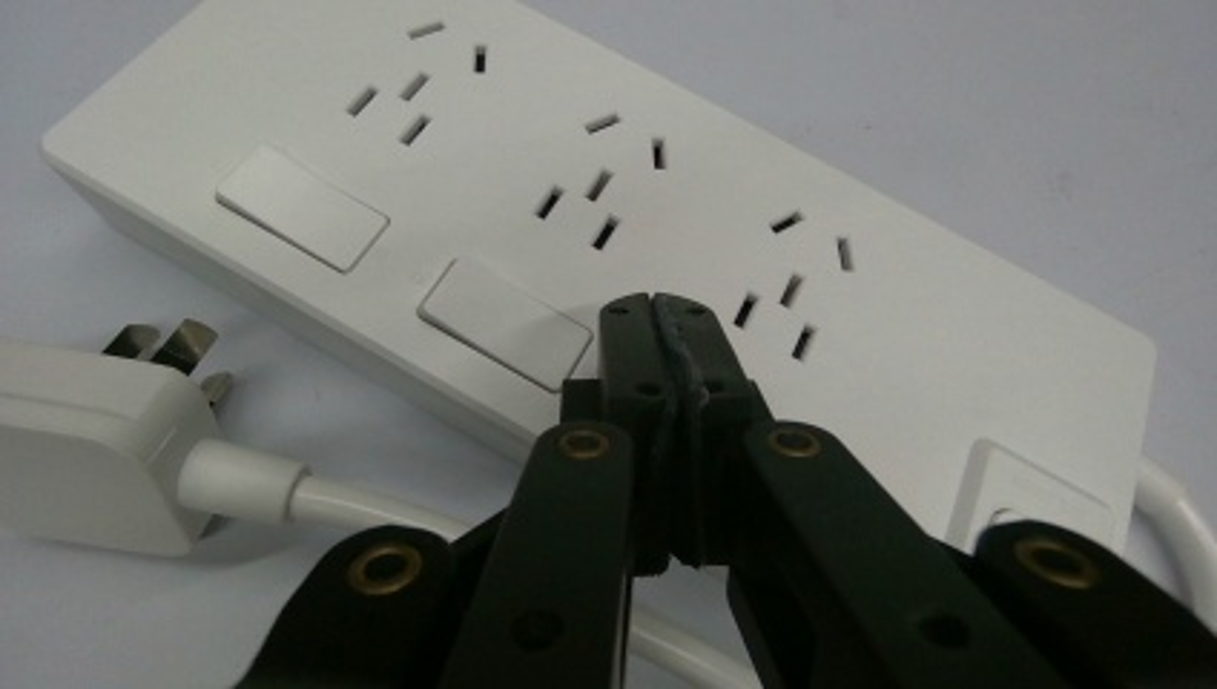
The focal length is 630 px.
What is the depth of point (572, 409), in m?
0.087
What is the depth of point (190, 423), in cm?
9.8
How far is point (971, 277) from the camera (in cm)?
12.9
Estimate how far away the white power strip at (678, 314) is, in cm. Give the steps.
True size ≈ 20.8 cm
Edges: (159, 41), (1116, 545)
Size in pixels = sqrt((1116 - 159)^2 + (545 - 41)^2) = 1082 px
Depth = focal length * true size / size in pixels = 630 * 20.8 / 1082 = 12.1 cm
